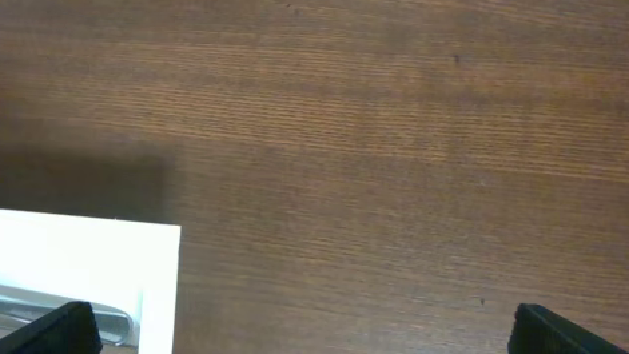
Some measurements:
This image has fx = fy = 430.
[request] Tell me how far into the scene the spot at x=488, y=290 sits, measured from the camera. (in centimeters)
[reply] Approximately 28.1 cm.
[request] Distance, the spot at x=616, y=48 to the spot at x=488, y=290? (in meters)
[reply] I'd say 0.181 m.
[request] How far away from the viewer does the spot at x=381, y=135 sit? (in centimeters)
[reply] Depth: 28.9 cm.
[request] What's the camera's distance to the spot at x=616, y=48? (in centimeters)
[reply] Approximately 28.9 cm.
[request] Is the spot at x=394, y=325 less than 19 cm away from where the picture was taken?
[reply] no
